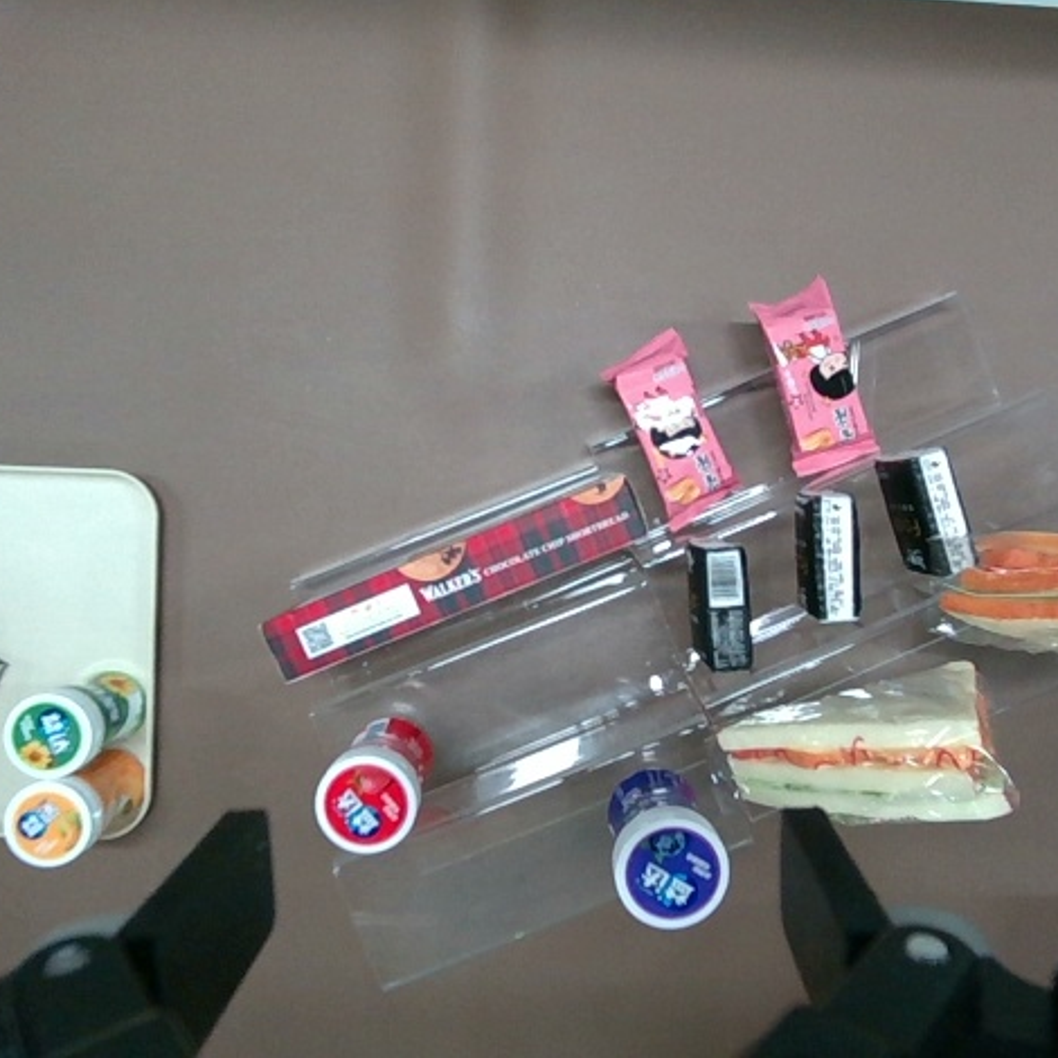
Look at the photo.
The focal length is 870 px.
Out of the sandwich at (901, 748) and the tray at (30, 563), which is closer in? sandwich
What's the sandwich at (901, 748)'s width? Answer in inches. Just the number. 2.8
